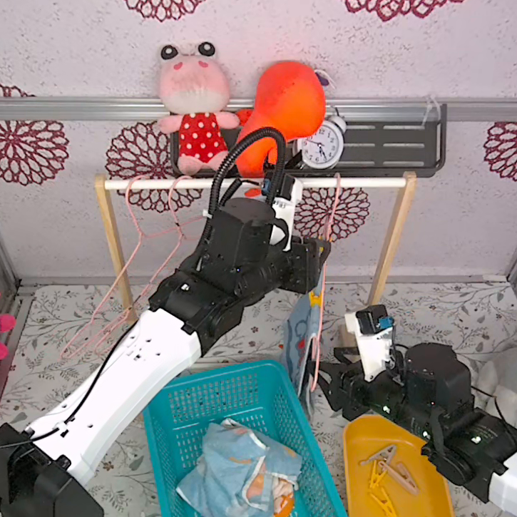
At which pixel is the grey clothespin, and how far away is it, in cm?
(385, 453), 94.8 cm
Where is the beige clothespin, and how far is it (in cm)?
(398, 471), 92.0 cm
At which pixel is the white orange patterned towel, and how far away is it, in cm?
(284, 490), 89.1 cm
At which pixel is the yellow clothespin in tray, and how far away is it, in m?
(381, 498), 0.893 m
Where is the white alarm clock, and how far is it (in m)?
(322, 150), 0.919 m
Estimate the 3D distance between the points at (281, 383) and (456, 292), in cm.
54.0
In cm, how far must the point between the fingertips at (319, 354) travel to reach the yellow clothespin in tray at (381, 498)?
30.6
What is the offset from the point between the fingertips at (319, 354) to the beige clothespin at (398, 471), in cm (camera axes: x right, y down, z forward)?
16.2, 21.0, 15.6
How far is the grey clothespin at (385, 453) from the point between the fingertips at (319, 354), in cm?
29.9
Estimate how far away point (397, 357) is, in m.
0.710
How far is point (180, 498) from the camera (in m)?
0.875
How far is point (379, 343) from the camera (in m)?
0.657
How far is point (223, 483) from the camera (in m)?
0.845
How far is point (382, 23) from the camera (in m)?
0.855
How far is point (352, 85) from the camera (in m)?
0.936
